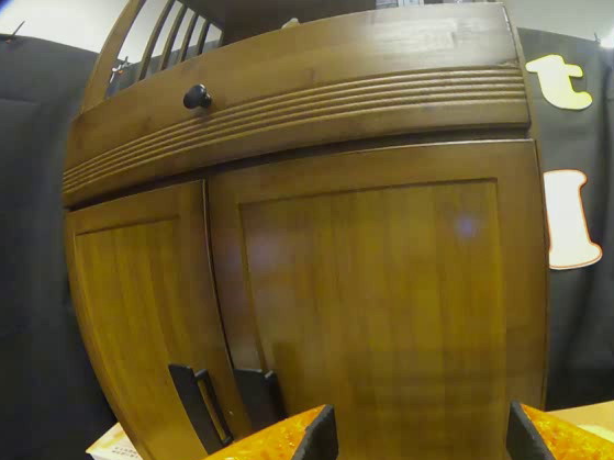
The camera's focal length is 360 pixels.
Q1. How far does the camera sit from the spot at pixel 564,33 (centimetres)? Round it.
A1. 79

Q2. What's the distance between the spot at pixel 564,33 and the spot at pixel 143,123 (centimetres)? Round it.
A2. 125

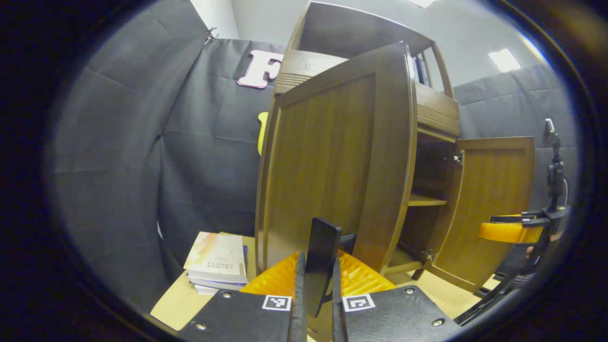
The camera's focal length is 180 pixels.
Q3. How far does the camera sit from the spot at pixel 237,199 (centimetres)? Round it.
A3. 52

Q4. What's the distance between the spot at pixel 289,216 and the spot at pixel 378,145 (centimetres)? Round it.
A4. 12

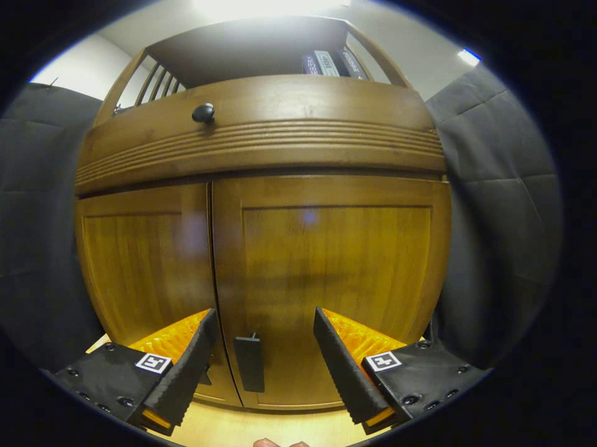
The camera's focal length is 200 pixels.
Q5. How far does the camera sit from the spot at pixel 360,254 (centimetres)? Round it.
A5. 19

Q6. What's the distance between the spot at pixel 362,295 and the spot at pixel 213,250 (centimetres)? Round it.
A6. 17

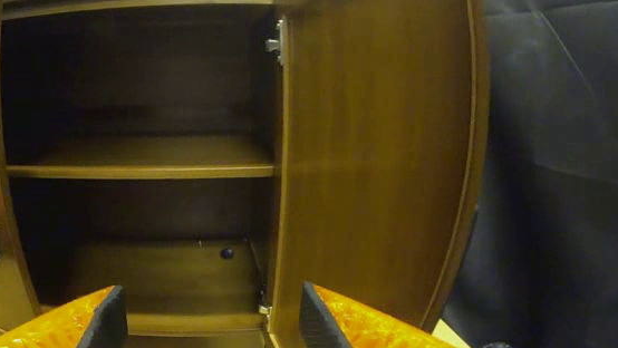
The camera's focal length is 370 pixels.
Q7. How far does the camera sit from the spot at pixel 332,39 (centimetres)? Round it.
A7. 23

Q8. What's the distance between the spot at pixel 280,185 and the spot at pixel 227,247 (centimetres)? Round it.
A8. 45

